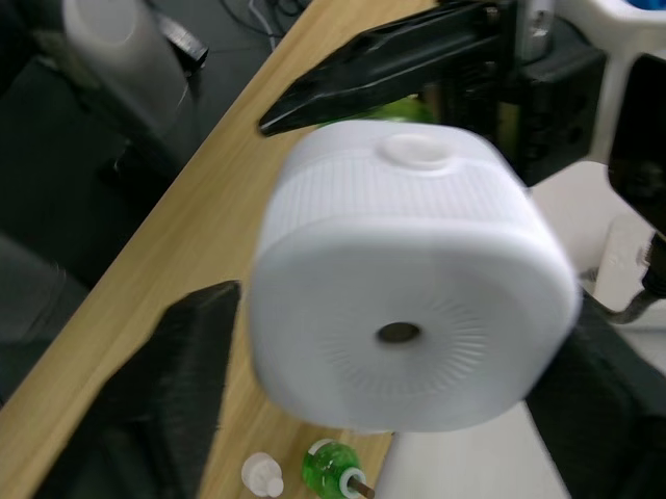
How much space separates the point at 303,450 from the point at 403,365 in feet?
1.00

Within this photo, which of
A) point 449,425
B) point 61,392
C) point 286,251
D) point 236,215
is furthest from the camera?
point 236,215

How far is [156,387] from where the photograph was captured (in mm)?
61

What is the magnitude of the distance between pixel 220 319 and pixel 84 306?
26.3 centimetres

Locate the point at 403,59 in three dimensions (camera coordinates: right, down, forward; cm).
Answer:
(1.7, -4.7, 10.0)

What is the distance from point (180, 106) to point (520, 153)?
0.40 metres

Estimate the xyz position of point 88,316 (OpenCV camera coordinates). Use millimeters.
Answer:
(-179, 48, 295)

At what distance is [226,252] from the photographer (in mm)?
346

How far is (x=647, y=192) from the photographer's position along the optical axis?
0.387 ft

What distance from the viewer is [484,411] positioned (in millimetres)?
84

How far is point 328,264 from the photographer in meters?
0.06

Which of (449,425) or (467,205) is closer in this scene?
(467,205)

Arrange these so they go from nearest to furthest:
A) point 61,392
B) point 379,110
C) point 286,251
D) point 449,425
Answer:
point 286,251, point 449,425, point 379,110, point 61,392

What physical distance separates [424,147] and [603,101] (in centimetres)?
7.2

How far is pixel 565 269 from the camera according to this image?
2.56 inches

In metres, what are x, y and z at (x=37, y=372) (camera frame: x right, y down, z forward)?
(-0.203, 0.083, 0.277)

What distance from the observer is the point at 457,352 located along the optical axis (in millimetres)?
74

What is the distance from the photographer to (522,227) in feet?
0.20

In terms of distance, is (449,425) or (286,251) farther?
(449,425)

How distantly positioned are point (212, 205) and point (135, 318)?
108mm

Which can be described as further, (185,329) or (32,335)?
(32,335)

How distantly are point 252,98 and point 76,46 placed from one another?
5.44 inches

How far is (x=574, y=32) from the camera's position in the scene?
0.11 meters
